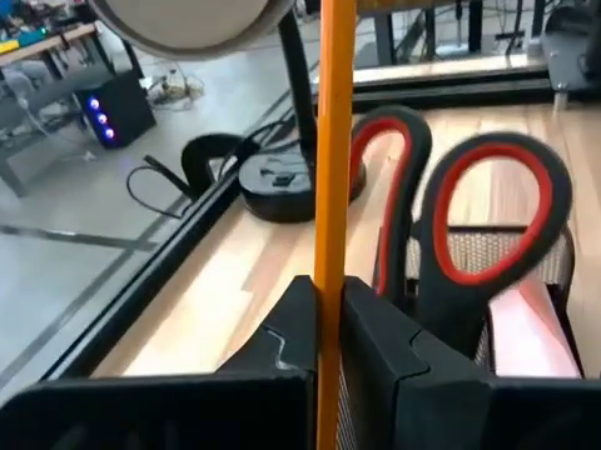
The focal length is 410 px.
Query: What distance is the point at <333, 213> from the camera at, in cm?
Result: 8.9
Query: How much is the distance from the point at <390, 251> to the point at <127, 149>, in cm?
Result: 352.2
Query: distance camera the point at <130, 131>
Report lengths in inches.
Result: 132.3
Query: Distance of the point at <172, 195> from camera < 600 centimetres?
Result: yes
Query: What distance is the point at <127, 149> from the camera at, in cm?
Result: 328.5
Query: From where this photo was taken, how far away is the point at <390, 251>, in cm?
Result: 12.8
